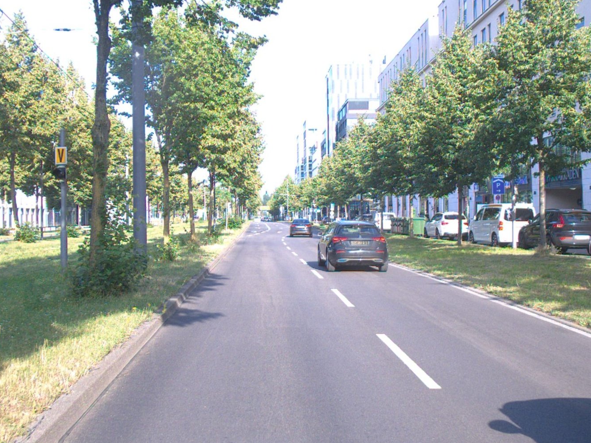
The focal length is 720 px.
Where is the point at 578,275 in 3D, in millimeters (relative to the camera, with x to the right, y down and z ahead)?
(6800, 1233, 17352)

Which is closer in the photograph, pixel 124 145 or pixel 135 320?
pixel 135 320

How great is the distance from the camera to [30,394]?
5.43 m

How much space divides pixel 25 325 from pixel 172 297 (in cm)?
334

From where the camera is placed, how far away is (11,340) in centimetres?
848

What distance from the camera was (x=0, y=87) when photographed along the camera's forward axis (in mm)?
32174

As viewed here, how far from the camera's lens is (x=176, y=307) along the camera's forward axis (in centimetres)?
1174

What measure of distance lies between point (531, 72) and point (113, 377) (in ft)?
62.1

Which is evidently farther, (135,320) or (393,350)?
(135,320)

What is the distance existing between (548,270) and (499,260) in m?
4.25

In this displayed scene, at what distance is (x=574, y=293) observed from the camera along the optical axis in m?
14.2

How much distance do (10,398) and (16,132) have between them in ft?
129

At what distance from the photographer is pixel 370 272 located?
828 inches

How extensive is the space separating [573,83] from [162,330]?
55.2 ft

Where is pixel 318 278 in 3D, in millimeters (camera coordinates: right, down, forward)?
(615, 1422, 18709)

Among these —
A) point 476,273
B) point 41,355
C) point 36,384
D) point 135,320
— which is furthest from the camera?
point 476,273

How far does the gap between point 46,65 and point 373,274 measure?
2817cm

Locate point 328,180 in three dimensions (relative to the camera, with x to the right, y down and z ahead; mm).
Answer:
(3433, -4055, 74875)

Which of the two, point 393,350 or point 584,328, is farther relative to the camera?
point 584,328

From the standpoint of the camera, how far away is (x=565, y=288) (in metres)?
15.1

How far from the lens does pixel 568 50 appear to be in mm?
22157

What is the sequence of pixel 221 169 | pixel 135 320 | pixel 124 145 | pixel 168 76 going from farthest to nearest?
pixel 124 145, pixel 221 169, pixel 168 76, pixel 135 320

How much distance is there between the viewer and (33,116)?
3964cm
